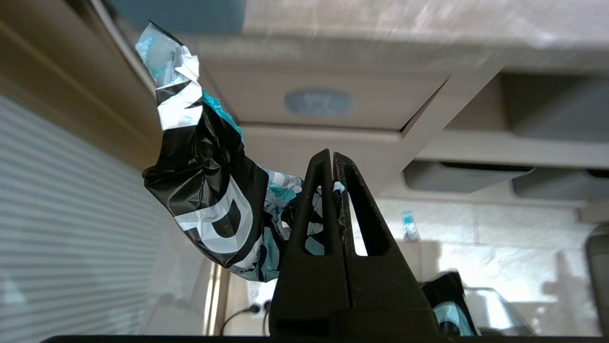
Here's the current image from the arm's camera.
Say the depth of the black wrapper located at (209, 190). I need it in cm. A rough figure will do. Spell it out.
Eleven centimetres
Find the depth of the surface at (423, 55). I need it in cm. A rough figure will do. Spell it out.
Twenty-eight centimetres
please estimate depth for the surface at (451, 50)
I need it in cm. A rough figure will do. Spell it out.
Twenty-eight centimetres
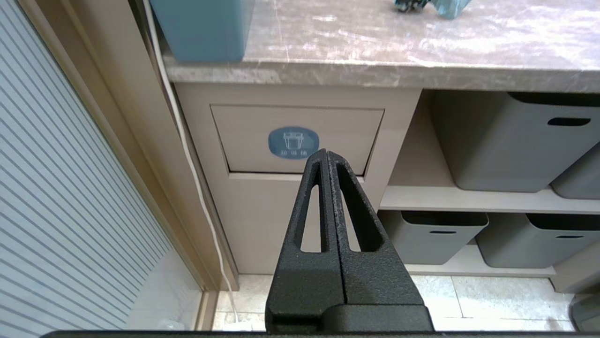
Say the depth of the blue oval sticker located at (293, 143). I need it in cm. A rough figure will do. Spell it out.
Sixty centimetres
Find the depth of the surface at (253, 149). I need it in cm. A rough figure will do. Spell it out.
Sixty-two centimetres
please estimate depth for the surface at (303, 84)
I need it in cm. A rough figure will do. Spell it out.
Forty-five centimetres
